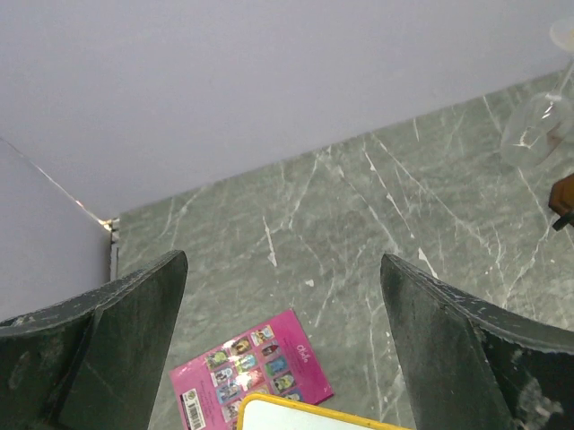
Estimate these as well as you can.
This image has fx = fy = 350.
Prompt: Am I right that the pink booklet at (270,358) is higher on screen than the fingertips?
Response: No.

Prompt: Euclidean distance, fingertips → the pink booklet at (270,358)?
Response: 38.7 cm.

